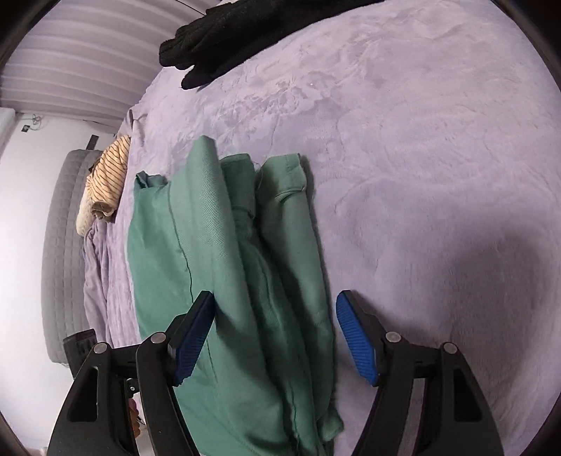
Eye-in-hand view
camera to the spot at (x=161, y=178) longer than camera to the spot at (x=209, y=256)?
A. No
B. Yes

B

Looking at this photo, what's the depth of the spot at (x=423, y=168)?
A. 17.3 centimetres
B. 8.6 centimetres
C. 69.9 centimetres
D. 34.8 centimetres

B

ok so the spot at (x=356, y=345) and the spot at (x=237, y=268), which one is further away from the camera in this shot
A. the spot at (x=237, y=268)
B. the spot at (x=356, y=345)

A

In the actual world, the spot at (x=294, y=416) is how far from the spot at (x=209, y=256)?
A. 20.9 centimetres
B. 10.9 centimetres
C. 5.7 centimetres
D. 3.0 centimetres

B

